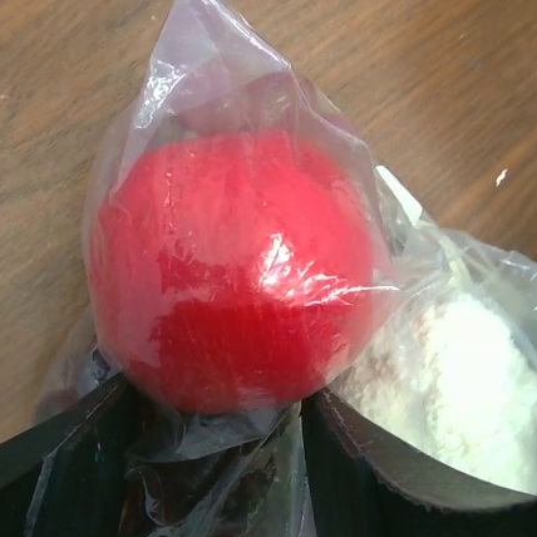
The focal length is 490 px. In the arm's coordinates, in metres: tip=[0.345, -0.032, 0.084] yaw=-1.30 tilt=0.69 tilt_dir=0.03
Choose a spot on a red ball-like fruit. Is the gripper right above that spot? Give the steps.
Red ball-like fruit: pixel (232, 270)
Spot straight below the gripper: (219, 385)
Error right in the picture ≈ -0.004 m
Error up in the picture ≈ 0.039 m
Picture right, in the arm's axes = (cos(yaw), sin(yaw)) = (cos(-1.30), sin(-1.30)) = (0.267, -0.964)
Picture up, in the arm's axes = (-sin(yaw), cos(yaw)) = (0.964, 0.267)
Move = error right × picture right + error up × picture up = -0.004 × (0.267, -0.964) + 0.039 × (0.964, 0.267) = (0.037, 0.014) m
New position = tip + move = (0.345, -0.032) + (0.037, 0.014) = (0.382, -0.018) m
Distance to move = √(0.037² + 0.014²) = 0.040 m
Lined up (within 0.02 m)? 0.040 ≥ 0.02, so no
